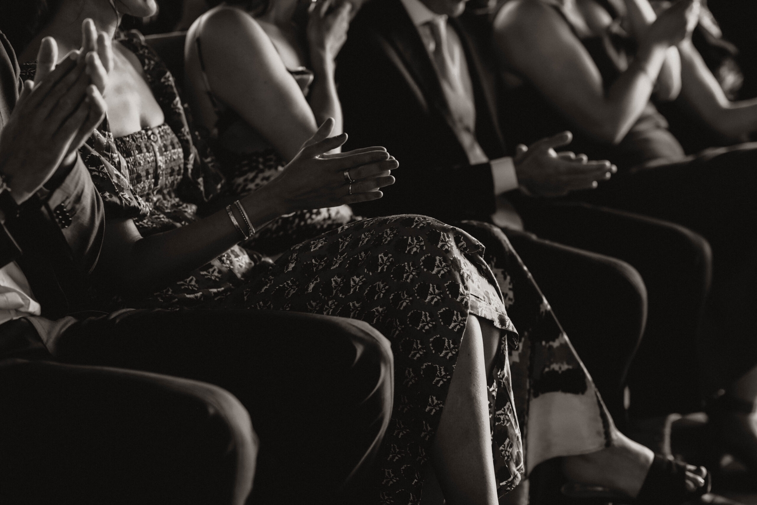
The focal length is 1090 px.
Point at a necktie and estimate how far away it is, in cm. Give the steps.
Pixel: (455, 88)
Edge pixels: (435, 17), (478, 163)
Size in pixels = √((478 - 435)² + (163 - 17)²) = 152 px
Real size ≈ 28.0 cm
Depth = focal length · real size / size in pixels = 1090 · 28.0 / 152 = 200.8 cm
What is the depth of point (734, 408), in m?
1.999
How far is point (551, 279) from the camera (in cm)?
174.7
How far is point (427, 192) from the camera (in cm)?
182.2
